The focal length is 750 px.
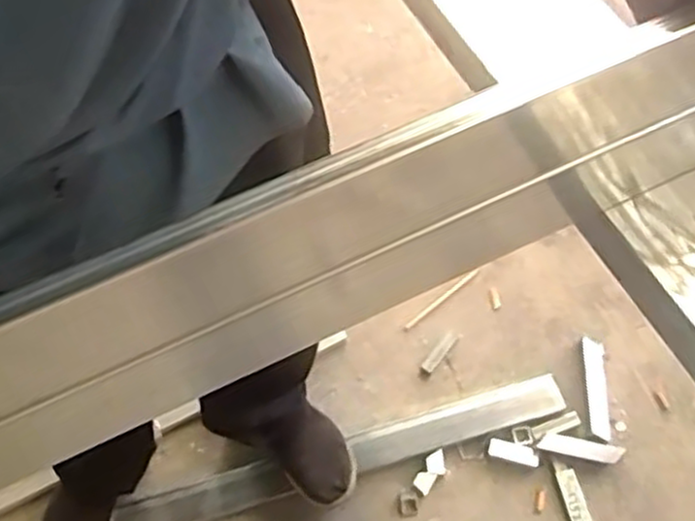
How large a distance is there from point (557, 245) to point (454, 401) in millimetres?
344

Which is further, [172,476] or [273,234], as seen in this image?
[273,234]

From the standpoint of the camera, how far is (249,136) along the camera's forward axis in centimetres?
52.1

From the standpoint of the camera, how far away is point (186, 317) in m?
1.433

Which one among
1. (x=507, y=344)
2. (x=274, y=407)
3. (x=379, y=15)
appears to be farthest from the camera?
(x=379, y=15)

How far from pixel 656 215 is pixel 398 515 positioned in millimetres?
756

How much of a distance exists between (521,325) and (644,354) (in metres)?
0.208

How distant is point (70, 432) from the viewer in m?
1.353

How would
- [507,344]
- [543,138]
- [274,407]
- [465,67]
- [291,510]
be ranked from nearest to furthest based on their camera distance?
1. [543,138]
2. [465,67]
3. [274,407]
4. [291,510]
5. [507,344]

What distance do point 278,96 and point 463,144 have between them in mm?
951

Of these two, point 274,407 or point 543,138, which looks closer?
point 543,138

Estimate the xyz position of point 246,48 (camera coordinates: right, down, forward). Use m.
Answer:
(-0.065, -0.137, 0.481)

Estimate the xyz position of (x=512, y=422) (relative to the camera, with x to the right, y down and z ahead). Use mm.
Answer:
(276, 271, 1274)

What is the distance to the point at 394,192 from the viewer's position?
1.438 m

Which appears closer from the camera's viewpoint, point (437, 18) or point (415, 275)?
point (437, 18)

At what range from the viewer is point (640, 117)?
0.674 m

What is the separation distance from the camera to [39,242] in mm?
515

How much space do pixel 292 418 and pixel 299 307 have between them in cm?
26.7

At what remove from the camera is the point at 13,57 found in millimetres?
303

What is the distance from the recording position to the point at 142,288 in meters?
1.441

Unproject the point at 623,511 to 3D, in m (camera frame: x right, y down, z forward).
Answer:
(0.433, 0.394, 1.199)

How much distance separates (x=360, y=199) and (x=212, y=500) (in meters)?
0.607

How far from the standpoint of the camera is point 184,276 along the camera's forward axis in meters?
1.450
